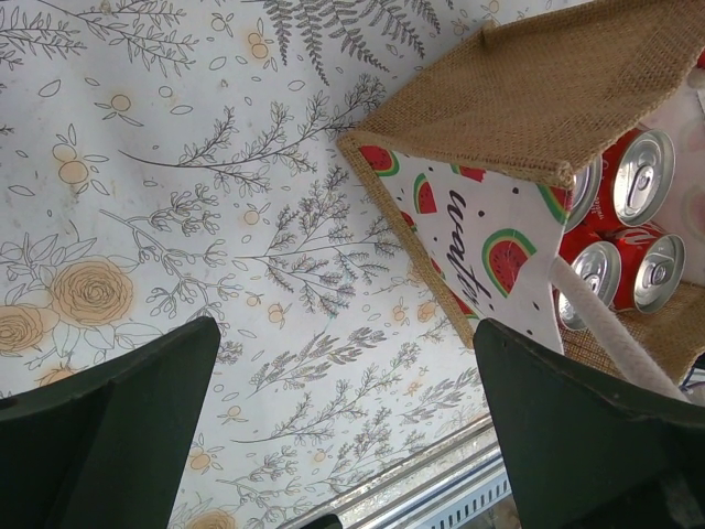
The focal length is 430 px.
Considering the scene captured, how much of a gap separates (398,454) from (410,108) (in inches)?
11.51

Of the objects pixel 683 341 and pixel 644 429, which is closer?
pixel 644 429

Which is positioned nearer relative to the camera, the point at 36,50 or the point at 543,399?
the point at 543,399

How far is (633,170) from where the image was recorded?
0.752 ft

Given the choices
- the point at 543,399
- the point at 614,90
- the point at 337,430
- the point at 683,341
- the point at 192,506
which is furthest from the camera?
the point at 337,430

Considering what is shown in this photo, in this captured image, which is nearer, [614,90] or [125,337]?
[614,90]

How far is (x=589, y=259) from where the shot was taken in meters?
0.235

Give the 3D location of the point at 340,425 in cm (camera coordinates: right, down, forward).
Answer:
(-1.1, 12.5, 34.3)

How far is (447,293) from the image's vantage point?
0.346 meters

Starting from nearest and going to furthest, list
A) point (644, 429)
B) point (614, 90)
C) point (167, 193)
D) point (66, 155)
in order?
point (644, 429) → point (614, 90) → point (66, 155) → point (167, 193)

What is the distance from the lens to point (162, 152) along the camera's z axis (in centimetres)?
22.8

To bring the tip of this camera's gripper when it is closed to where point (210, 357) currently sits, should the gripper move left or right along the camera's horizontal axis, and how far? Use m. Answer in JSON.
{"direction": "left", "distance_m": 0.045}

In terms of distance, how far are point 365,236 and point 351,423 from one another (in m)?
0.156

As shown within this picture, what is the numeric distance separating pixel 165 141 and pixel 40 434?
0.640 feet

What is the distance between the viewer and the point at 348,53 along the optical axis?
258 mm

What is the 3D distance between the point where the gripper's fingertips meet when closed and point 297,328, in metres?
0.155

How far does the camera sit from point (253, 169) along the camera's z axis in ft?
0.830

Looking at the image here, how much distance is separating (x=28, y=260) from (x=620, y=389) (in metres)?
0.257

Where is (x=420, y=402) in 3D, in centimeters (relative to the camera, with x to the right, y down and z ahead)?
(5.8, 11.7, 37.7)

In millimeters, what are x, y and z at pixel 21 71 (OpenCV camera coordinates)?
(-152, -91, 193)

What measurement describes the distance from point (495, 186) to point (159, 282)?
0.191 meters

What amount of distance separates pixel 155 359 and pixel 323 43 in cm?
21.6

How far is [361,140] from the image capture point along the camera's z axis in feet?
0.854

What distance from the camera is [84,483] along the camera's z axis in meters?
0.076

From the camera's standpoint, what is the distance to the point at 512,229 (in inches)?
7.49

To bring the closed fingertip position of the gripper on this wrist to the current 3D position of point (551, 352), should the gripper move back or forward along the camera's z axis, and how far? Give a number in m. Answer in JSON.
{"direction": "back", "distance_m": 0.040}

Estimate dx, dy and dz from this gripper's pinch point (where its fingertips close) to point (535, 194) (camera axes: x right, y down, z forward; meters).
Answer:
(0.078, -0.049, 0.025)
